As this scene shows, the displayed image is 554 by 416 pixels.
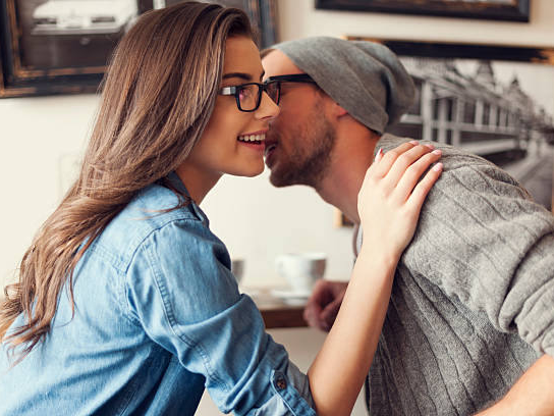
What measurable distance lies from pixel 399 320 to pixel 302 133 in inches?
19.4

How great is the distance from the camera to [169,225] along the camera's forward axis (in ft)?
2.78

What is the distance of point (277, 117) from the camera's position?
130cm

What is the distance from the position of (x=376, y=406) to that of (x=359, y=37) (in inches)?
47.0

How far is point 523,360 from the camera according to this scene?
2.95 feet

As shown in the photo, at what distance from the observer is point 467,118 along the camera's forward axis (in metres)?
1.96

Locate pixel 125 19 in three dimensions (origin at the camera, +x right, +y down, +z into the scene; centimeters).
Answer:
(-45, -56, 173)

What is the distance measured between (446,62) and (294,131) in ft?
2.81

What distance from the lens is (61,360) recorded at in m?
0.89

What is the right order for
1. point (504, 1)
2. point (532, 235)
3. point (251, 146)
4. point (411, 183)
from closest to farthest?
1. point (532, 235)
2. point (411, 183)
3. point (251, 146)
4. point (504, 1)

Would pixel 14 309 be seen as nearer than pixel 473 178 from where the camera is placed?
No

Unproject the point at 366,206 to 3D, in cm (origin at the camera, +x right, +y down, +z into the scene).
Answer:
(14, 0, 93)

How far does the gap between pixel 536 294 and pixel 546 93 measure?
1479 millimetres

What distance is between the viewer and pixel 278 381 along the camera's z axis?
0.84 meters

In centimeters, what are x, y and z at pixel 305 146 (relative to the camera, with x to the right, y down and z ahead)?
(6, -14, 131)

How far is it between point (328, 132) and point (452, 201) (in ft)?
1.68

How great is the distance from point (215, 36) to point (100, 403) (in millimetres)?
606

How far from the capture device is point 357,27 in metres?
1.85

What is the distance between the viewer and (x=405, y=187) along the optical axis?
2.89 ft

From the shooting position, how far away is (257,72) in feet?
3.40

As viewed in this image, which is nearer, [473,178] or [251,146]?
[473,178]

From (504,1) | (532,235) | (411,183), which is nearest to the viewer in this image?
(532,235)

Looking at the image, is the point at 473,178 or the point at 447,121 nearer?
the point at 473,178
